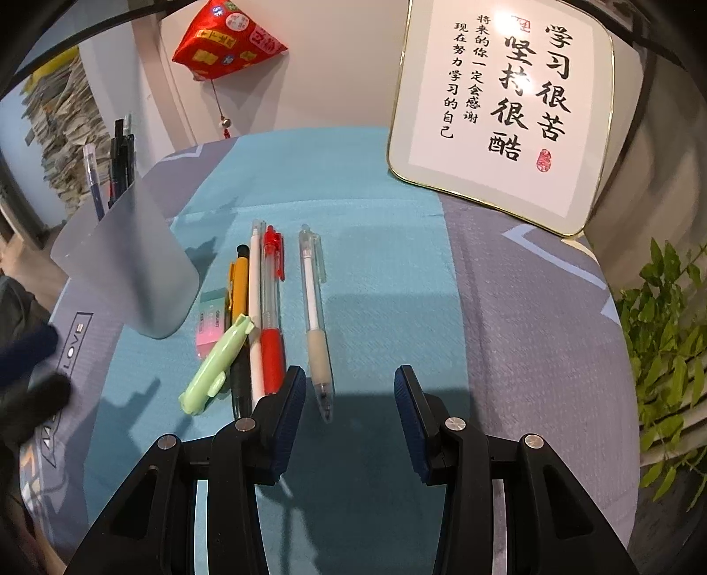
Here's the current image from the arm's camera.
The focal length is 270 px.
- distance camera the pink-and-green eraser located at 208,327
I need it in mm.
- 149 mm
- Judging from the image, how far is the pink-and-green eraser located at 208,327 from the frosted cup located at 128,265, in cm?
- 6.3 cm
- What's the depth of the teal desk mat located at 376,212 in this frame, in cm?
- 20.7 cm
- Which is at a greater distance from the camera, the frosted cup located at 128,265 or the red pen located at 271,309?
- The red pen
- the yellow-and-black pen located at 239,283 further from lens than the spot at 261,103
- No
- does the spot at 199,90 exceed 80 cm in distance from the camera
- No
